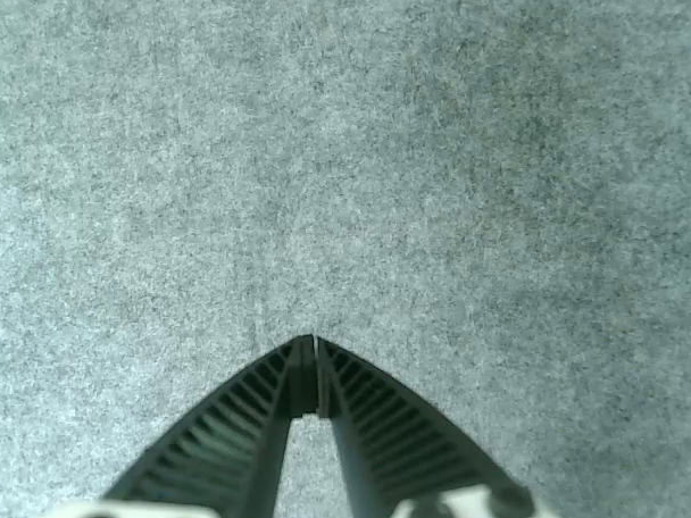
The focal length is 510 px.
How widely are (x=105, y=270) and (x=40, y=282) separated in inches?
1.43

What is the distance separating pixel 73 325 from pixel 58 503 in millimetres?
102

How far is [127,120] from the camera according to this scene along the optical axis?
0.847 feet

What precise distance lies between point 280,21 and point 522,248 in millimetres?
159

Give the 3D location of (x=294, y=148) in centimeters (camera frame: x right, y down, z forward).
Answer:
(-2.5, -5.4, 25.2)

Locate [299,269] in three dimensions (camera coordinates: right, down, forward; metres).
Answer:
(-0.023, 0.005, 0.258)

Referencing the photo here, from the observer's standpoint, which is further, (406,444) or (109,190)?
(109,190)

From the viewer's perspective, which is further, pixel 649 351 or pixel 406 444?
pixel 649 351

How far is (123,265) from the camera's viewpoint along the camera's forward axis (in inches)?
10.44

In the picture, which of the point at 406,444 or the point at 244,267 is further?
the point at 244,267

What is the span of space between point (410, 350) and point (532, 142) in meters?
0.116

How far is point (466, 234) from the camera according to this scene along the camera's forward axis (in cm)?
25.0

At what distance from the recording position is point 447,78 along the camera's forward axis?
0.244 metres

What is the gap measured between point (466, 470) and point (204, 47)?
0.234 metres

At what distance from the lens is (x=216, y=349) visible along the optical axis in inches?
10.50

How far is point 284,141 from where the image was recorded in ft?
0.827

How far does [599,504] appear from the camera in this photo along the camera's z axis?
10.14 inches

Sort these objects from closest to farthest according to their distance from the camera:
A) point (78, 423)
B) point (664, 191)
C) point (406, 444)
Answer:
point (406, 444) → point (664, 191) → point (78, 423)

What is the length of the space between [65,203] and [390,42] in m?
0.182

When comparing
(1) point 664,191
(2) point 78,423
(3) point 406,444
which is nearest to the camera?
(3) point 406,444

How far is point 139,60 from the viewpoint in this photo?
10.03 inches

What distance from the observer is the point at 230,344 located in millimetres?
266

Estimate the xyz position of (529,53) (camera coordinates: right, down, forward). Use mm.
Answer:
(85, -95, 239)
